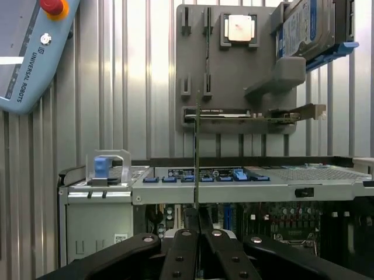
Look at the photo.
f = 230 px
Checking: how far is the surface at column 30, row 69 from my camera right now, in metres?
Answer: 0.347
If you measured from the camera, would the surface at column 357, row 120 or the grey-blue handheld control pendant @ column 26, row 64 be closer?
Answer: grey-blue handheld control pendant @ column 26, row 64
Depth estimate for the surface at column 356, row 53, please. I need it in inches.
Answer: 15.9
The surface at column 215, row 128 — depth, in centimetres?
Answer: 39.0
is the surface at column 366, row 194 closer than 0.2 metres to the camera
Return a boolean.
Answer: False
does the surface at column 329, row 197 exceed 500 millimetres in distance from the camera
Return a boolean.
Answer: False
